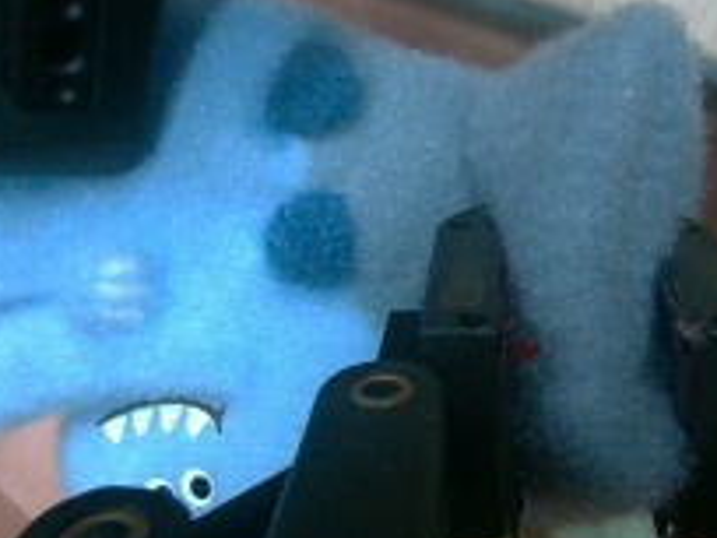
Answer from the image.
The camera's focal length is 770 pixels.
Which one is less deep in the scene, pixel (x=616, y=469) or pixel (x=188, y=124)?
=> Pixel (x=616, y=469).
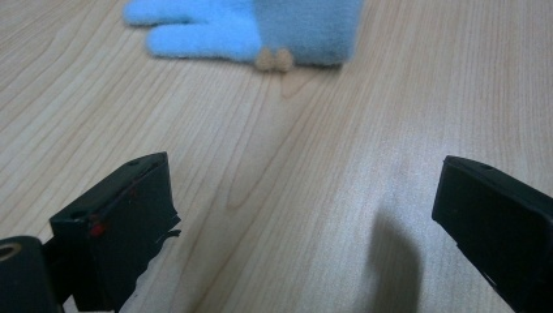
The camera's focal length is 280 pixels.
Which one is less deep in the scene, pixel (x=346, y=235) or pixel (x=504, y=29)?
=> Pixel (x=346, y=235).
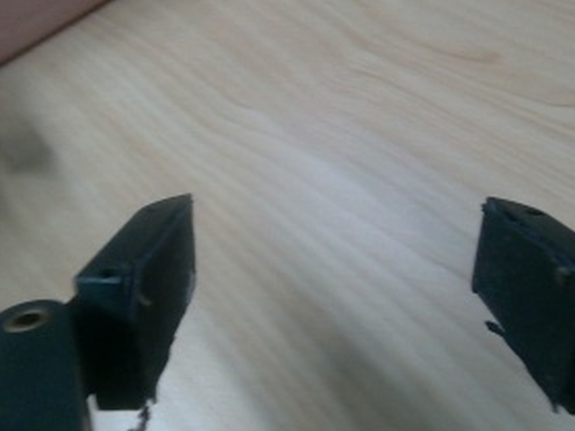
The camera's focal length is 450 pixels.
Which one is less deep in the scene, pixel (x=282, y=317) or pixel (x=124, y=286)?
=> Pixel (x=124, y=286).
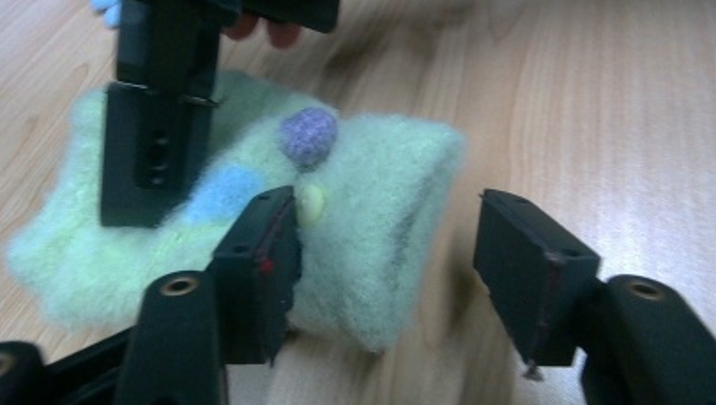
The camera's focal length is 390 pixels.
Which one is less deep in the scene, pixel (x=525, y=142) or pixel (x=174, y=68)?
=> Pixel (x=174, y=68).
